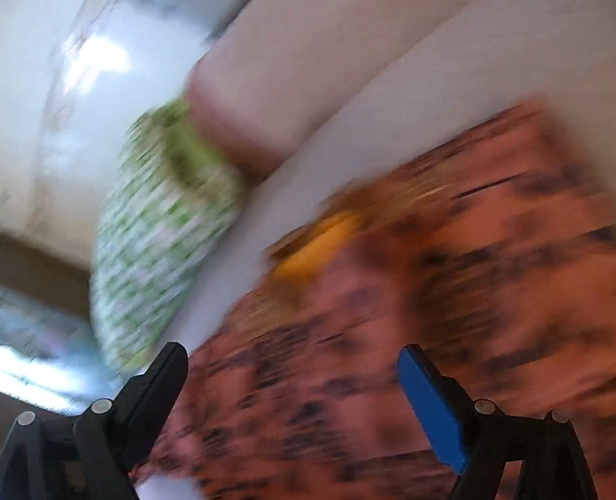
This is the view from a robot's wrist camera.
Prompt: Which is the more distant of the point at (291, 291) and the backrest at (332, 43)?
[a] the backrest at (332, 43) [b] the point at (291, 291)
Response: a

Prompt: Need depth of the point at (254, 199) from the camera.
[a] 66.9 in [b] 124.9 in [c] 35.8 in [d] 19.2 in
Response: d

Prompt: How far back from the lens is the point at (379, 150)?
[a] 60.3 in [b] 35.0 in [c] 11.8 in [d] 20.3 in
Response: c

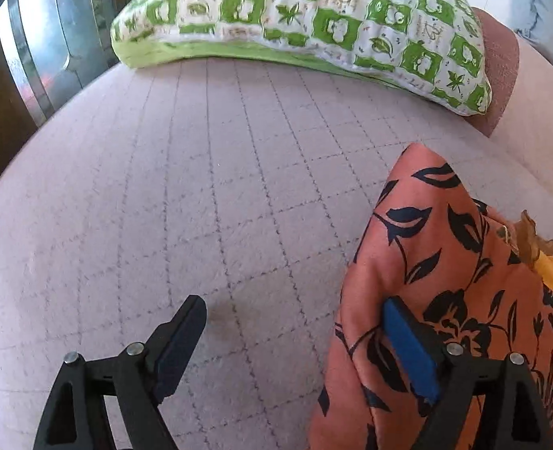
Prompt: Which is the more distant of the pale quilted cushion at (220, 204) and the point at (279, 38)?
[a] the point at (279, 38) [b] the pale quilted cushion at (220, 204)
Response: a

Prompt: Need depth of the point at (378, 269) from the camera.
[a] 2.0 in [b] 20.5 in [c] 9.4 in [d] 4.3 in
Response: d

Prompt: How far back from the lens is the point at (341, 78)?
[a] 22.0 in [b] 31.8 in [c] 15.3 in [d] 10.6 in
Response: d

